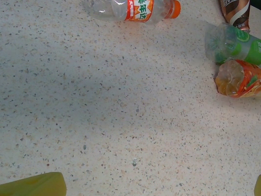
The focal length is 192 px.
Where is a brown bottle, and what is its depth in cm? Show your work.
Position in the image: (236, 8)
Opposite edges: (222, 13), (249, 13)
Span in the image = 249 − 222 = 27 px
Physical span ≈ 5.5 cm
Depth = focal length × physical span ÷ span in the image = 192 × 5.5 ÷ 27 = 39.1 cm
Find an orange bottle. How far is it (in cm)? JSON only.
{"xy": [255, 84], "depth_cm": 30.9}
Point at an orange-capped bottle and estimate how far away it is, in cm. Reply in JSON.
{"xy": [132, 5], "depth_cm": 26.5}
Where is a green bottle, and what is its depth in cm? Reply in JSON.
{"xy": [242, 44], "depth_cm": 33.1}
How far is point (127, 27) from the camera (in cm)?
30.6
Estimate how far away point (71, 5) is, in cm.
27.6
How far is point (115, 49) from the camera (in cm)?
28.4
